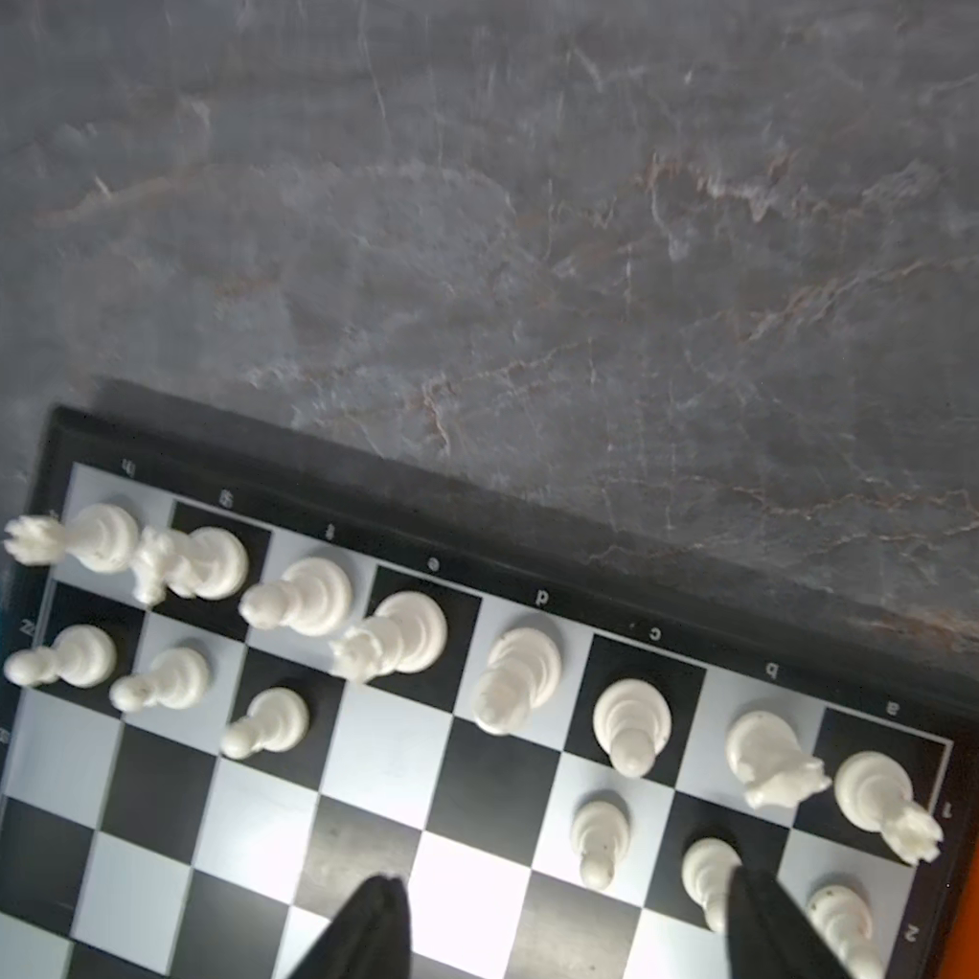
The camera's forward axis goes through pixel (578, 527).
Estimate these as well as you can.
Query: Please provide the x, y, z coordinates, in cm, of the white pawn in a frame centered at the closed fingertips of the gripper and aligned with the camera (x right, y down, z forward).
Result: (0.9, 2.1, 6.8)
